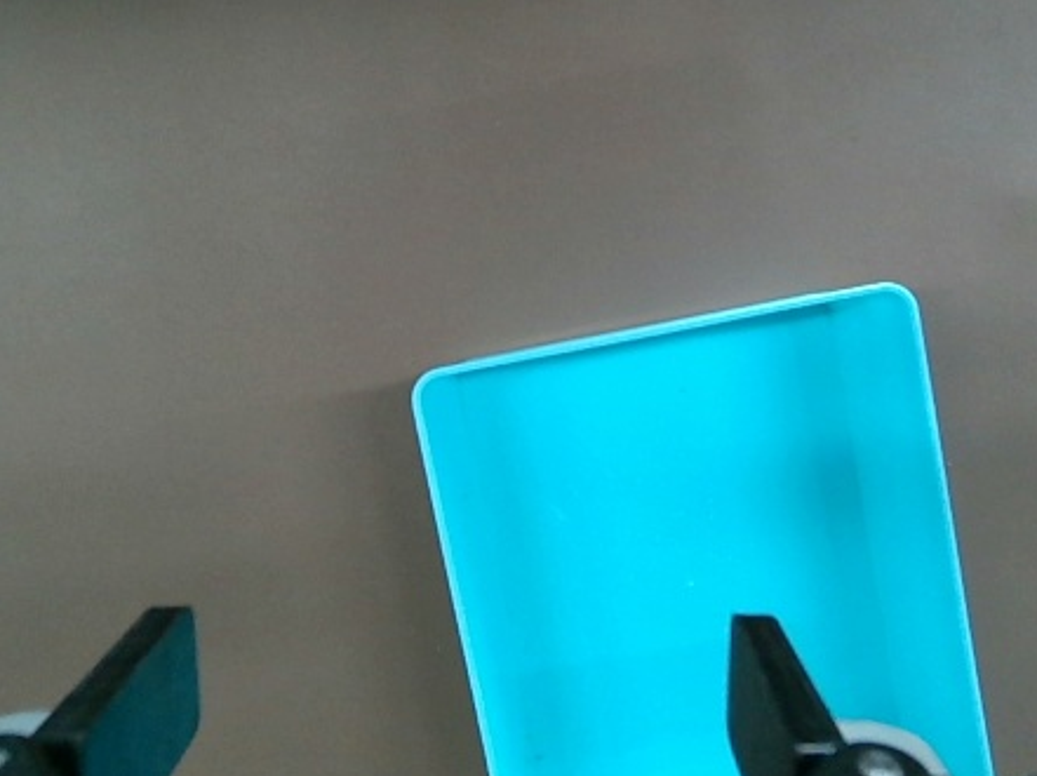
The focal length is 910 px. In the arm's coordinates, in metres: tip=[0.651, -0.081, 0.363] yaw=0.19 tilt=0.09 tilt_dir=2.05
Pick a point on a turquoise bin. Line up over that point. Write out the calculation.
Turquoise bin: pixel (643, 485)
Where the gripper would land: (522, 387)
Error right in the picture ≈ 0.068 m
Error up in the picture ≈ -0.058 m
Picture right, in the arm's axes = (cos(yaw), sin(yaw)) = (cos(0.19), sin(0.19)) = (0.982, 0.189)
Picture up, in the arm's axes = (-sin(yaw), cos(yaw)) = (-0.189, 0.982)
Move = error right × picture right + error up × picture up = 0.068 × (0.982, 0.189) + (-0.058) × (-0.189, 0.982) = (0.078, -0.044) m
Target = tip + move = (0.651, -0.081) + (0.078, -0.044) = (0.729, -0.125) m
Length of the move = √(0.078² + (-0.044)²) = 0.090 m
Already lined up (within 0.02 m)? 0.090 ≥ 0.02, so no
